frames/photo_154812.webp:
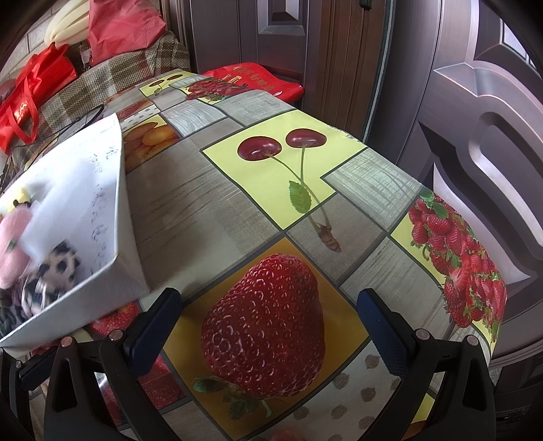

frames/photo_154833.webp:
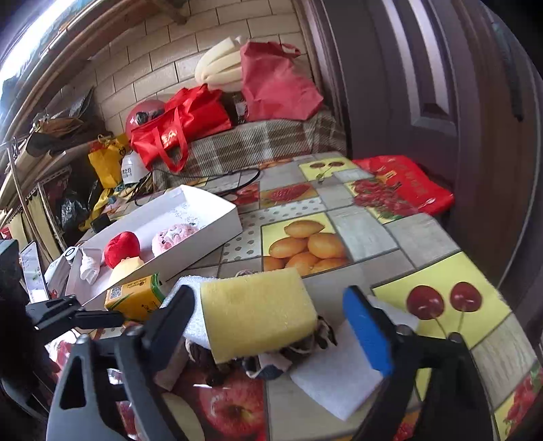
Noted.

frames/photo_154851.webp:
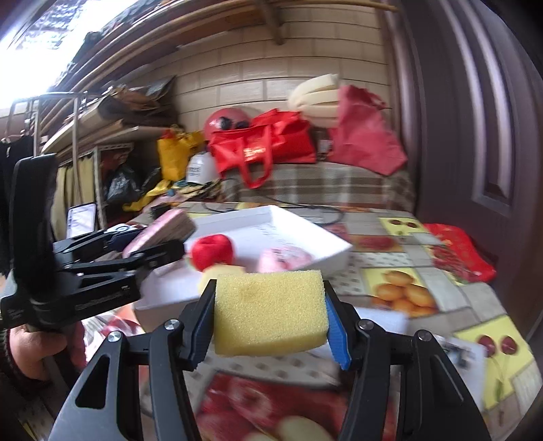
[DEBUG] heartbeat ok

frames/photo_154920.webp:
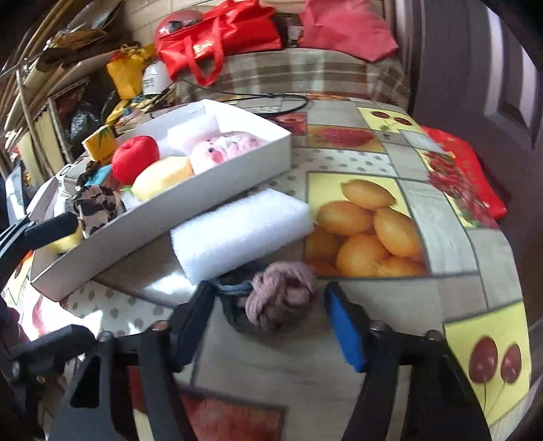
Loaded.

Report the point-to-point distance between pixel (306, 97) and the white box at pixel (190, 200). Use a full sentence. Measured point to point, pixel (306, 97) and the white box at pixel (190, 200) are 38.6 centimetres apart.
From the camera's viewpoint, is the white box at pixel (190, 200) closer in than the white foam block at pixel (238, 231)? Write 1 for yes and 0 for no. 0
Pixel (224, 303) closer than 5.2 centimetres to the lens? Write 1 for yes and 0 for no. 0
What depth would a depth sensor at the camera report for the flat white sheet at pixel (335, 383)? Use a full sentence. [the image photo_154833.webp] The camera sees the flat white sheet at pixel (335, 383) at a depth of 9.6 centimetres.
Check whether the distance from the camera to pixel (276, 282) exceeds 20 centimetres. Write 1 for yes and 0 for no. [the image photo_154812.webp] 0
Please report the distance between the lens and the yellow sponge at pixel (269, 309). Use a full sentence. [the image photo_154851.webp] The depth of the yellow sponge at pixel (269, 309) is 9.2 centimetres.
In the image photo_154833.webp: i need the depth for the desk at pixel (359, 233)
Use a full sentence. The picture puts the desk at pixel (359, 233) at a depth of 23.7 centimetres.
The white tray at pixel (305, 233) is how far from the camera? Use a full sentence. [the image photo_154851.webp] The white tray at pixel (305, 233) has a depth from the camera of 38.6 centimetres.
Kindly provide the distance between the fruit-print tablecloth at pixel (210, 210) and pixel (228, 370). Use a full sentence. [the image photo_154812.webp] Measured in 3D, the distance from the fruit-print tablecloth at pixel (210, 210) to pixel (228, 370) is 9.8 centimetres.
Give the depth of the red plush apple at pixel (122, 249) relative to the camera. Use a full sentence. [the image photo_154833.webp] The distance between the lens and the red plush apple at pixel (122, 249) is 26.1 centimetres.
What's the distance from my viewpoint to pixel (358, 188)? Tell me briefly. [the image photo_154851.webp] Judging by eye, pixel (358, 188) is 66.1 centimetres from the camera.
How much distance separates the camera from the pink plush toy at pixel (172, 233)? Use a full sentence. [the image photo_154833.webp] The camera depth at the pink plush toy at pixel (172, 233) is 25.4 centimetres.
